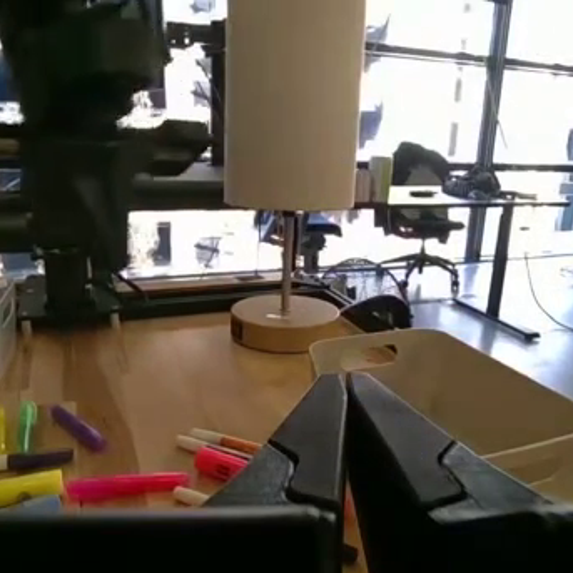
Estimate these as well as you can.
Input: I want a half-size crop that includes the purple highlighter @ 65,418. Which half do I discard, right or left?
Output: right
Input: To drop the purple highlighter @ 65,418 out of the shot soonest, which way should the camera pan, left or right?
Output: right
